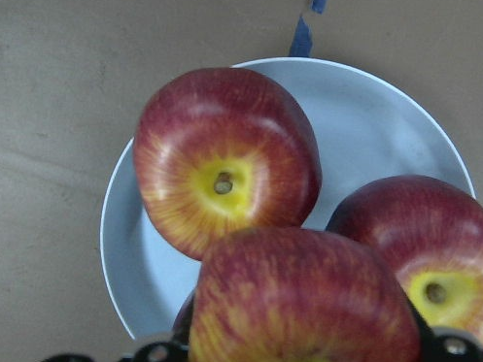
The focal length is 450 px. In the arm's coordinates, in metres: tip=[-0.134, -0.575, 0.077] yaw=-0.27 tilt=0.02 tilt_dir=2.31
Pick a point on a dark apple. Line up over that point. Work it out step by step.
Dark apple: pixel (226, 162)
Where the gripper would land: (289, 237)
Offset right in the picture ≈ -0.023 m
Offset up in the picture ≈ 0.052 m
Picture right, in the arm's axes = (cos(yaw), sin(yaw)) = (cos(-0.27), sin(-0.27)) = (0.964, -0.267)
Picture up, in the arm's axes = (-sin(yaw), cos(yaw)) = (0.267, 0.964)
Move = offset right × picture right + offset up × picture up = -0.023 × (0.964, -0.267) + 0.052 × (0.267, 0.964) = (-0.008, 0.056) m
Goal = tip + move = (-0.134, -0.575) + (-0.008, 0.056) = (-0.142, -0.519) m
Distance to move = √((-0.008)² + 0.056²) = 0.057 m
Lined up before the move (within 0.02 m)? 0.057 ≥ 0.02, so no
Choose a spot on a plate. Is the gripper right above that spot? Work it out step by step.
Plate: pixel (373, 133)
Where the gripper would land: (289, 237)
Offset right in the picture ≈ 0.043 m
Offset up in the picture ≈ 0.055 m
Picture right, in the arm's axes = (cos(yaw), sin(yaw)) = (cos(-0.27), sin(-0.27)) = (0.964, -0.267)
Picture up, in the arm's axes = (-sin(yaw), cos(yaw)) = (0.267, 0.964)
Move = offset right × picture right + offset up × picture up = 0.043 × (0.964, -0.267) + 0.055 × (0.267, 0.964) = (0.056, 0.042) m
Goal = tip + move = (-0.134, -0.575) + (0.056, 0.042) = (-0.078, -0.533) m
Distance to move = √(0.056² + 0.042²) = 0.070 m
Lined up (within 0.02 m)? 0.070 ≥ 0.02, so no
